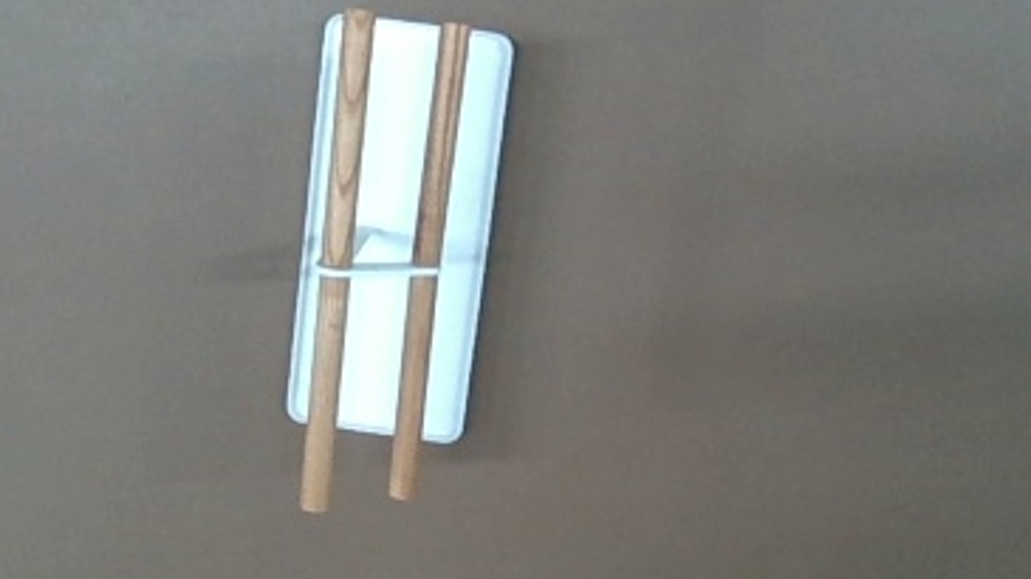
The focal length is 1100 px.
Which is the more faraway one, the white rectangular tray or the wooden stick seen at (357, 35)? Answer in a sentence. The more distant is the white rectangular tray.
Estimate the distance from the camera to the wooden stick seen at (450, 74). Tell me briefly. About 51.9 cm from the camera.
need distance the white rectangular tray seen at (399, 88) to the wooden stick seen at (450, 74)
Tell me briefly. Roughly 9.5 cm in a straight line.
